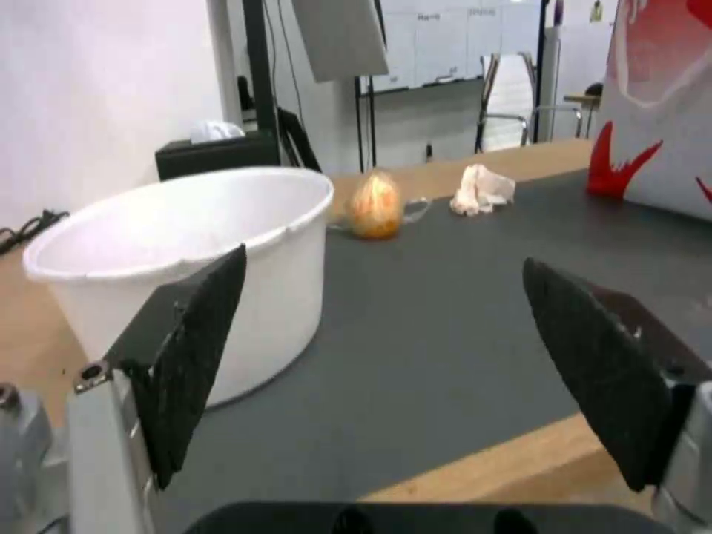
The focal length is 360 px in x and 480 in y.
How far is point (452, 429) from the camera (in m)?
0.23
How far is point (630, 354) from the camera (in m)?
0.08
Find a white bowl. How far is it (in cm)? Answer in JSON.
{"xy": [144, 238], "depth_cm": 36.2}
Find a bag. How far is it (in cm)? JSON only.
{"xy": [651, 156], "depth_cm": 44.4}
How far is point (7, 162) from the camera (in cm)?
65.4
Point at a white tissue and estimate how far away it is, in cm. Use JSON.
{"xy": [486, 190], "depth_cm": 55.3}
